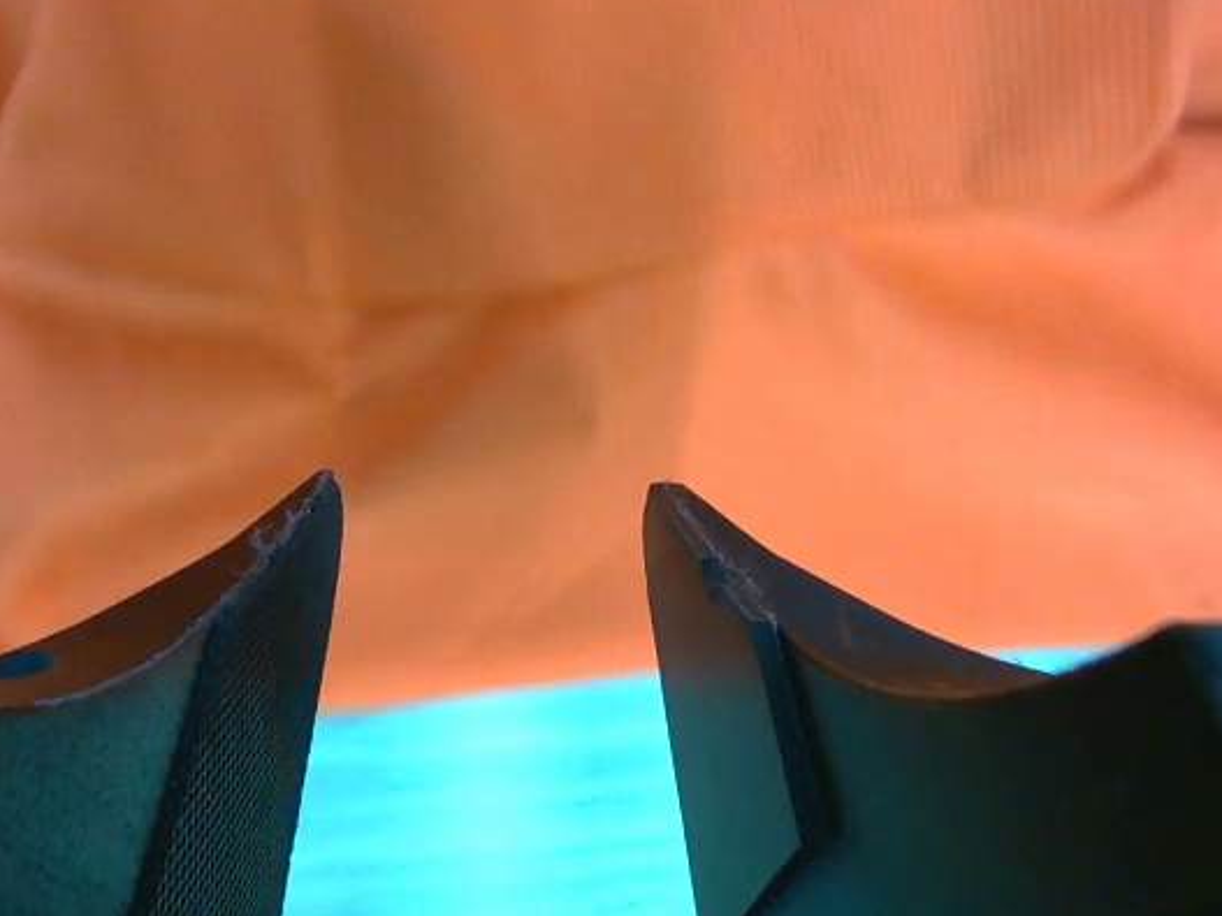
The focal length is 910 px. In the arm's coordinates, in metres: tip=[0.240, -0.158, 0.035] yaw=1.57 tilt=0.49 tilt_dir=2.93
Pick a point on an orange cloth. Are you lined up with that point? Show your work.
Orange cloth: pixel (508, 175)
Going straight down, the gripper lands at: (486, 438)
Offset right in the image ≈ 0.004 m
Offset up in the image ≈ 0.049 m
Image right, in the arm's axes = (cos(yaw), sin(yaw)) = (cos(1.57), sin(1.57)) = (0.001, 1.000)
Image up, in the arm's axes = (-sin(yaw), cos(yaw)) = (-1.000, 0.001)
Move = offset right × image right + offset up × image up = 0.004 × (0.001, 1.000) + 0.049 × (-1.000, 0.001) = (-0.049, 0.004) m
Goal = tip + move = (0.240, -0.158) + (-0.049, 0.004) = (0.191, -0.154) m
Distance to move = √((-0.049)² + 0.004²) = 0.049 m
Lined up (within 0.02 m)? 0.049 ≥ 0.02, so no
